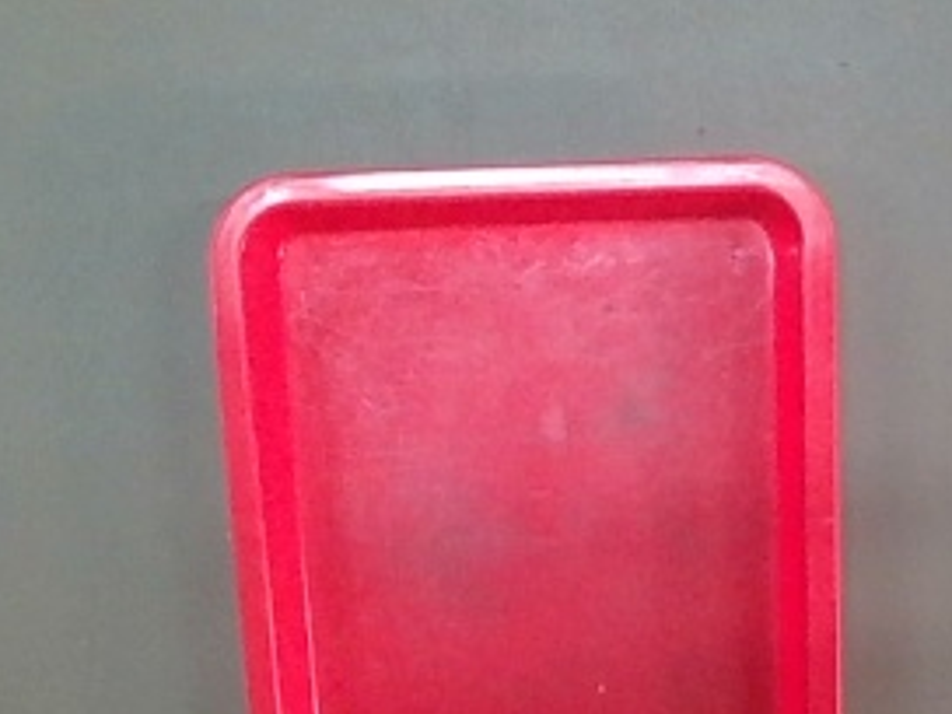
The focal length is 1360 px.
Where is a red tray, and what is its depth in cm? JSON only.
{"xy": [533, 397], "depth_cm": 61.0}
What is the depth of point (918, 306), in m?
0.608
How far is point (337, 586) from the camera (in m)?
0.623
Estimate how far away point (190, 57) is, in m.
0.585
